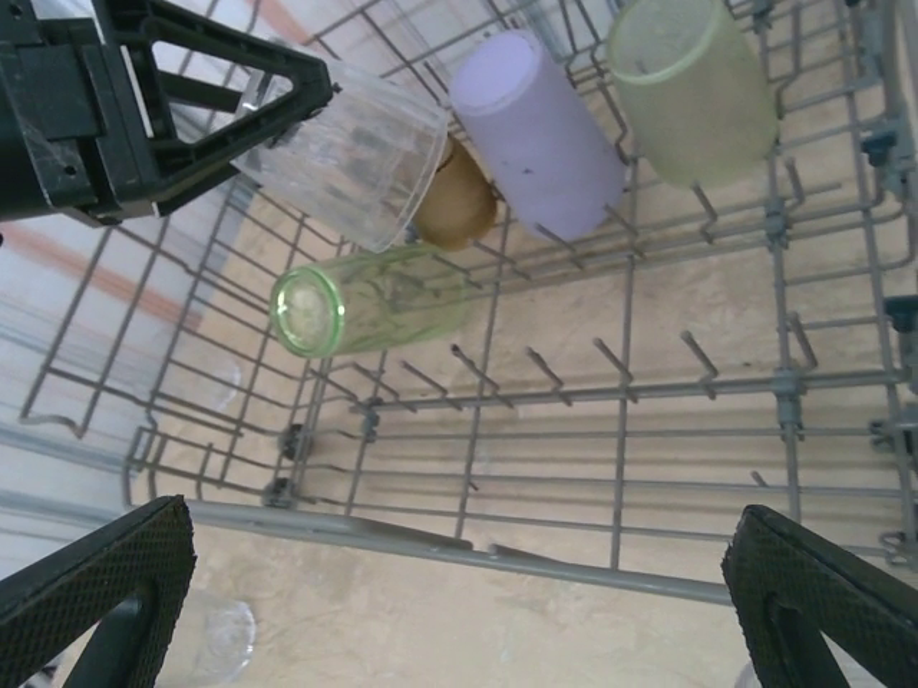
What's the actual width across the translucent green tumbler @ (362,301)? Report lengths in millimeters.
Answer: 68
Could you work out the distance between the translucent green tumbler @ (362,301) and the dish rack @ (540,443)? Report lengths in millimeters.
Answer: 161
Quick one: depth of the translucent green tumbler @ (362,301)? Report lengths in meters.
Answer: 0.378
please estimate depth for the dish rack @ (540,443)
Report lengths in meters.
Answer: 0.406
